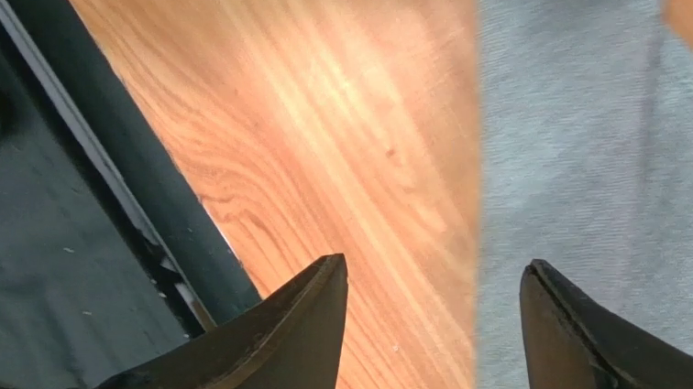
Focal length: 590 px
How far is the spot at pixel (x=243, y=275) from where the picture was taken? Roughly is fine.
The spot at pixel (x=243, y=275) sits about 10 inches away.
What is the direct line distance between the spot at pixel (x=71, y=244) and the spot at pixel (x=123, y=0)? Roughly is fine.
Around 4 inches, point to point.
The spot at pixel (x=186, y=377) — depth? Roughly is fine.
I'd estimate 3 inches.
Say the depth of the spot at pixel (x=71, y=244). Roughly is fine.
The depth is 11 inches.
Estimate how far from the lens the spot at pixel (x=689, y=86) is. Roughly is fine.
It's roughly 7 inches from the lens.
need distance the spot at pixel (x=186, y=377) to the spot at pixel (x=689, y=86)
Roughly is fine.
Around 7 inches.
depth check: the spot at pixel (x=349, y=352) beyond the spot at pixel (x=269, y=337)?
Yes
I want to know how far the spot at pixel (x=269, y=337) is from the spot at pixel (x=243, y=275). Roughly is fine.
That's roughly 6 inches.
